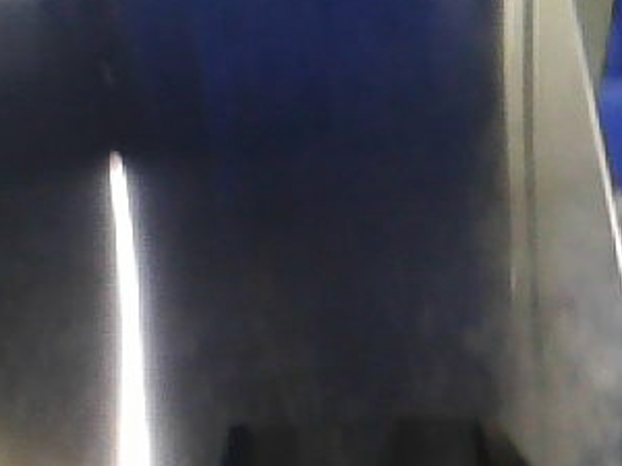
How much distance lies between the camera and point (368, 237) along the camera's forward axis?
380 millimetres

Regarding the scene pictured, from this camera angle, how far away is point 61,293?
15.43 inches

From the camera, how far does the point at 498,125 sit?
39.8 cm

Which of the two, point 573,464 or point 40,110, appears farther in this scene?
point 40,110

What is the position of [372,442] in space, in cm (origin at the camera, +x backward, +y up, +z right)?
(-33.2, -6.8, 2.0)

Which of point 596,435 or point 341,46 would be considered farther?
point 341,46

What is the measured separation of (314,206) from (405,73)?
0.074 m

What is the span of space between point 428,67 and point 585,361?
14.6cm

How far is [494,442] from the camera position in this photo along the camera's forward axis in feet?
0.344

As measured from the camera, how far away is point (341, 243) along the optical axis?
0.380m

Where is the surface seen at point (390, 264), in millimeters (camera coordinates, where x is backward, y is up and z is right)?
(-371, -11, 29)

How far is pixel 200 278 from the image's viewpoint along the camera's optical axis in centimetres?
38.3

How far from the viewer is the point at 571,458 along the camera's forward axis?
1.054 ft

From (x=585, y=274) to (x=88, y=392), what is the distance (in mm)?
179

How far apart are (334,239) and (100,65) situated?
0.483 ft

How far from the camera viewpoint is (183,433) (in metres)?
0.350

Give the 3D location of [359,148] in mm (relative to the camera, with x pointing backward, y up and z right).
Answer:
(-404, 34, 19)

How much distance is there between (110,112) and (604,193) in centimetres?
20.7

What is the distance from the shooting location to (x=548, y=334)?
34.4cm

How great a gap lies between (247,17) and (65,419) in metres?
0.195

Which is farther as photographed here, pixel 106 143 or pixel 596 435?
pixel 106 143
